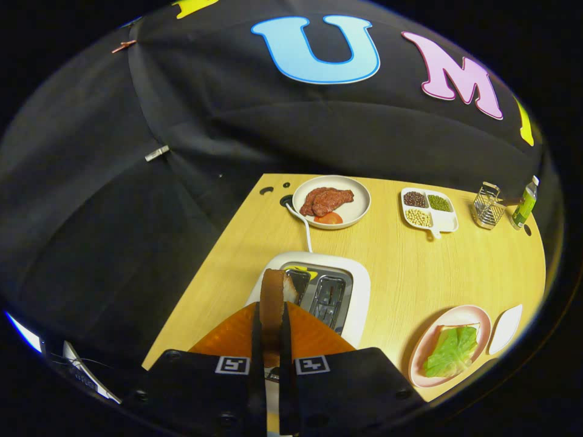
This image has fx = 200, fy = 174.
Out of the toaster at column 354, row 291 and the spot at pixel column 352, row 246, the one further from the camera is the spot at pixel column 352, row 246.
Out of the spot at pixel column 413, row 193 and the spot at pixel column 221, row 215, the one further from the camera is the spot at pixel column 221, row 215.
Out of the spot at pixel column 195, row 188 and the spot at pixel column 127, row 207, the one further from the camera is the spot at pixel column 195, row 188.
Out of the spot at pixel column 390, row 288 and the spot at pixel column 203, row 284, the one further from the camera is the spot at pixel column 203, row 284.
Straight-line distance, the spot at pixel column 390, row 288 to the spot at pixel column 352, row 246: 13.3 cm.
